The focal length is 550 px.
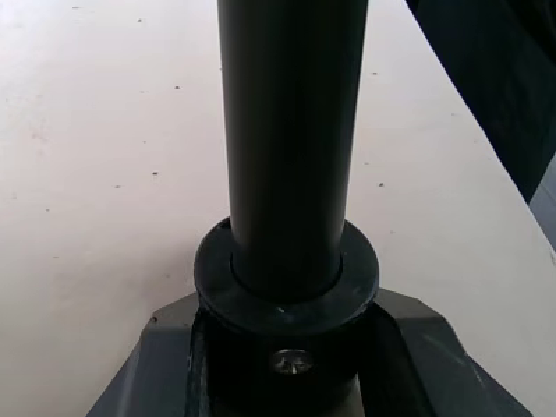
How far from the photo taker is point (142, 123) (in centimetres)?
15.1

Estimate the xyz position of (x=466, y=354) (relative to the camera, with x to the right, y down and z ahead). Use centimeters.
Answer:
(2.4, 1.9, 7.2)

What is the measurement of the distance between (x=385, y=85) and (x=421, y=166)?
0.04 meters

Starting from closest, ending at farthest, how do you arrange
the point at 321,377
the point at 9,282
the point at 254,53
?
1. the point at 254,53
2. the point at 321,377
3. the point at 9,282

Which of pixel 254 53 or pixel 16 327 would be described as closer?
pixel 254 53

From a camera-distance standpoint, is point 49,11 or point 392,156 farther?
point 49,11

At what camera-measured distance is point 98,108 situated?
154 mm

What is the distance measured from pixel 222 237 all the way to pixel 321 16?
1.62 inches

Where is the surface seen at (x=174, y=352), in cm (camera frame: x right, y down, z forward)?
(-1.4, 1.9, 7.1)

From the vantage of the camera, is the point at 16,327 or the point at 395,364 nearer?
the point at 395,364

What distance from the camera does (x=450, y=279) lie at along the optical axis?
4.84 inches

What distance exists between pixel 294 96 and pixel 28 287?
0.07 metres

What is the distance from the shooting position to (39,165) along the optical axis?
0.13 m

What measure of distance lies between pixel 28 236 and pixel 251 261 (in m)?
0.06

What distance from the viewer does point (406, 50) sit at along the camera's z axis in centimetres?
20.0

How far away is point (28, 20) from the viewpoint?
187 mm

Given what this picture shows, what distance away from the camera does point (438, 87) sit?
0.18 meters

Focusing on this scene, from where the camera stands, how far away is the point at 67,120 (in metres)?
0.15

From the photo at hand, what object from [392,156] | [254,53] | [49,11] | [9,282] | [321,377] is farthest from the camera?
[49,11]

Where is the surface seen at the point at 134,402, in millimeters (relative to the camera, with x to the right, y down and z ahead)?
(-17, 23, 63)

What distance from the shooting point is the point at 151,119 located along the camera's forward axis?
153 mm

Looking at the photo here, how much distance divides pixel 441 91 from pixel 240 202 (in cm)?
12.6
